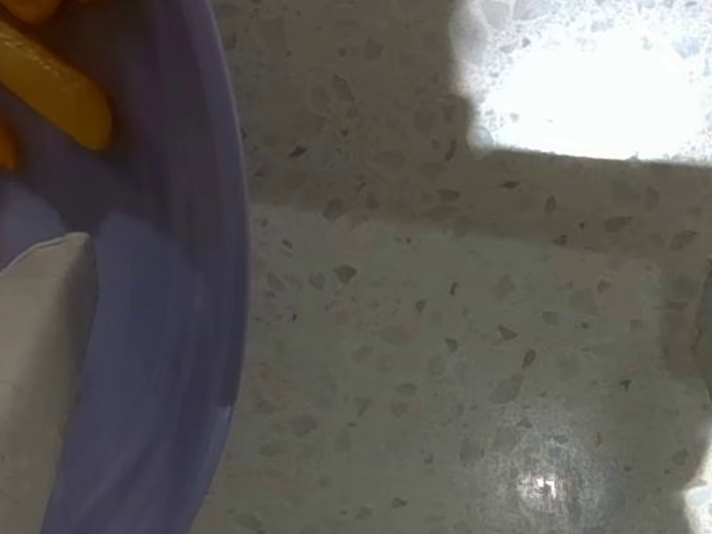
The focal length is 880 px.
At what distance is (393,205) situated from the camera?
0.13 m

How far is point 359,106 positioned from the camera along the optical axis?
0.422 ft

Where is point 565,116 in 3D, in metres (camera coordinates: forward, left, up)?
(0.128, -0.030, 0.021)

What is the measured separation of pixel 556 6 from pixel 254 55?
0.04 metres

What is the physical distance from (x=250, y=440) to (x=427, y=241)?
4.6 centimetres

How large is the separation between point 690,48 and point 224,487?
0.332 feet

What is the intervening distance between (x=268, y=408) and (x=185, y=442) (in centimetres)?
2.0

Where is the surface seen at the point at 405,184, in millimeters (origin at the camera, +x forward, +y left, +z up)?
(132, -7, 12)

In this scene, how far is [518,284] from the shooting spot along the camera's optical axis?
13.6cm

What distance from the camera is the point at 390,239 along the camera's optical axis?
0.442 ft

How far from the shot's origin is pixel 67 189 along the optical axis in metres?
0.14

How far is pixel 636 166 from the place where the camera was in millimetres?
129

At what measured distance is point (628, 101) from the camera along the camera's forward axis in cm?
12.6

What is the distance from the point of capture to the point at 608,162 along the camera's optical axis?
0.13m

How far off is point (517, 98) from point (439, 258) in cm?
2.6

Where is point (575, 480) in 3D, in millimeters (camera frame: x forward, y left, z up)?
(147, -37, -36)

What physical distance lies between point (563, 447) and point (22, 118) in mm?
101

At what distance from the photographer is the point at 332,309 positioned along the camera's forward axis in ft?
0.46
